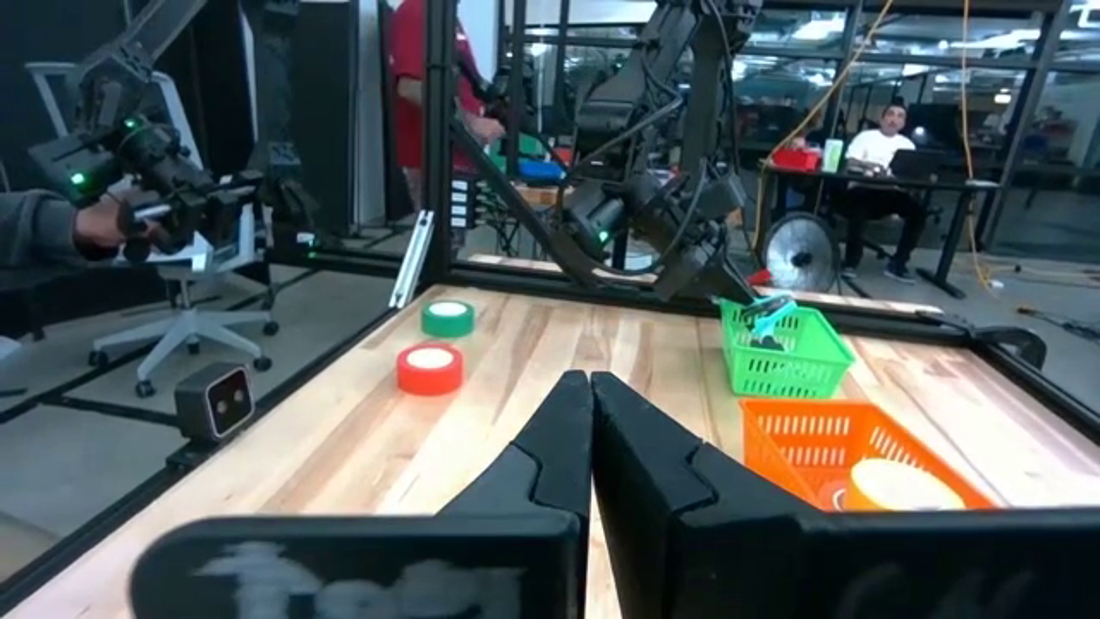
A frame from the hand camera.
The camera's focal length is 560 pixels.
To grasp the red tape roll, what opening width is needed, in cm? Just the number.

5.9

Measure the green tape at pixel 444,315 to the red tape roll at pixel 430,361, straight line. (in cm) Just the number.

11.7

